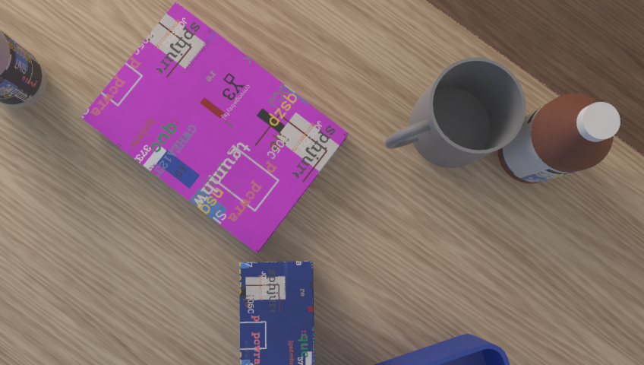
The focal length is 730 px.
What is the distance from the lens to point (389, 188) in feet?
2.422

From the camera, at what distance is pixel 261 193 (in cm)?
70.3

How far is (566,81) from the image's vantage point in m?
1.516

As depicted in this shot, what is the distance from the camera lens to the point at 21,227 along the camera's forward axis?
718mm

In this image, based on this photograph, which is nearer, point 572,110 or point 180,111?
point 572,110

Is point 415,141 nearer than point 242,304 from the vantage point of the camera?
No

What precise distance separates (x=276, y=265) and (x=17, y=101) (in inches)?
11.85

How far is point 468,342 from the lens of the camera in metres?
0.677

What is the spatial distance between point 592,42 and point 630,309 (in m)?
0.708

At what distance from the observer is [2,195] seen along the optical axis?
2.362 feet

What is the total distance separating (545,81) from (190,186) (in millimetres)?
1091

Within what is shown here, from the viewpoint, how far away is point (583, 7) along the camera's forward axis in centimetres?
123.1

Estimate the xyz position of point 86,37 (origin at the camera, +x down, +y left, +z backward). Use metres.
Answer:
(-0.146, 0.238, -0.739)

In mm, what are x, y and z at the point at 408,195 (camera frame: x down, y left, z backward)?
(13, -88, -738)

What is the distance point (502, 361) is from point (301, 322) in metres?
0.184

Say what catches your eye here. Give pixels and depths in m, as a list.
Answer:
- bottle (560, 139): 0.609 m
- mug (465, 114): 0.745 m
- book (216, 126): 0.707 m

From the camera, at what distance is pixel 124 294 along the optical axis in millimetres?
716
